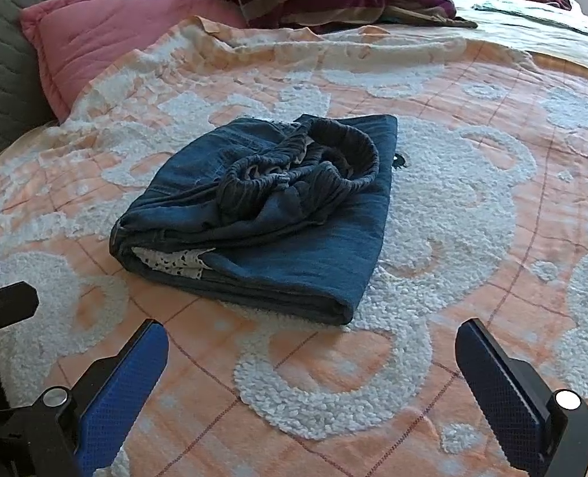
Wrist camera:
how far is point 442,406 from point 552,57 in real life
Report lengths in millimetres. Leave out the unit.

649

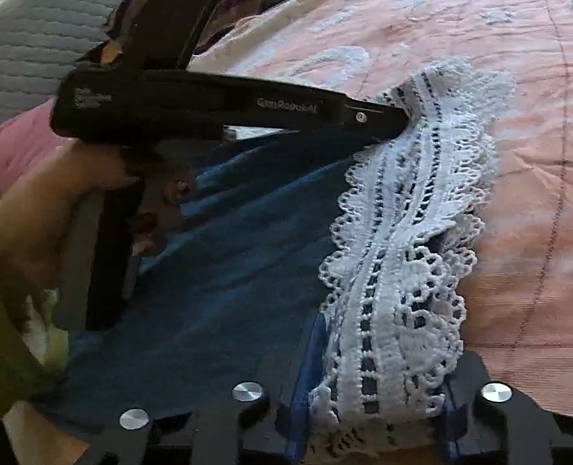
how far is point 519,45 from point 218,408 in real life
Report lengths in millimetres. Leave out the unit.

257

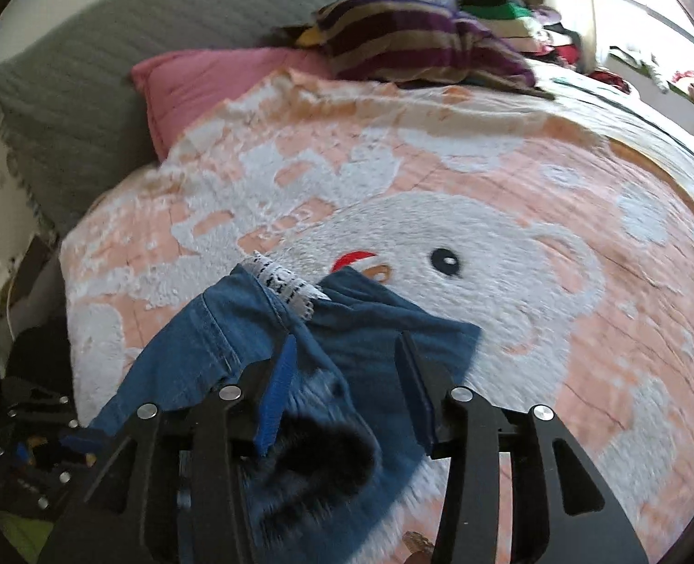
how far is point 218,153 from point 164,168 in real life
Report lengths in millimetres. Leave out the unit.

117

